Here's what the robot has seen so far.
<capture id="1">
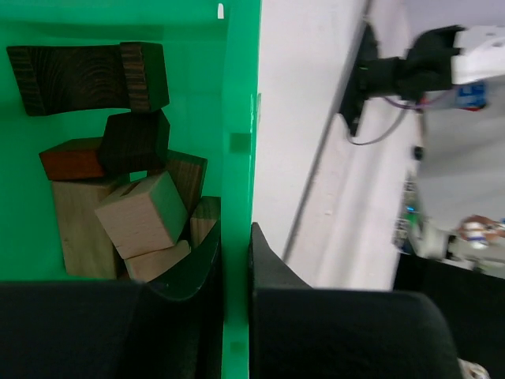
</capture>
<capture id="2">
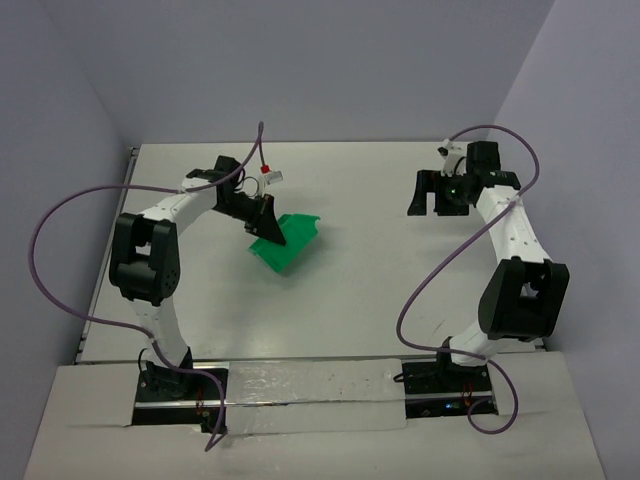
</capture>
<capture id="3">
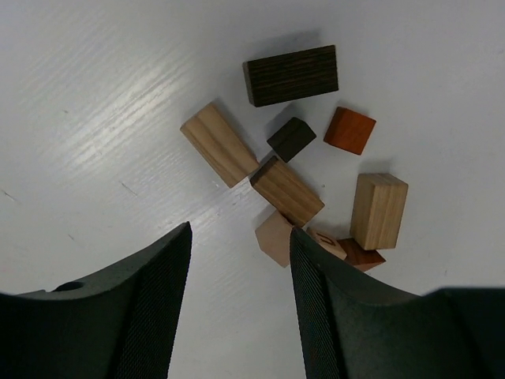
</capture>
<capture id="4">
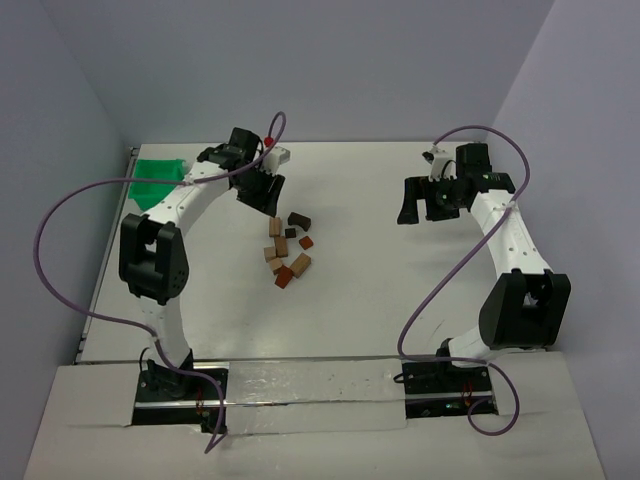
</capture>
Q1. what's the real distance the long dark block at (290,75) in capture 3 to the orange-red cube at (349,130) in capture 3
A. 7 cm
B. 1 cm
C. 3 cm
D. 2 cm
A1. A. 7 cm

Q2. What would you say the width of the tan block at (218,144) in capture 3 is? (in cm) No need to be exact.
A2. 3 cm

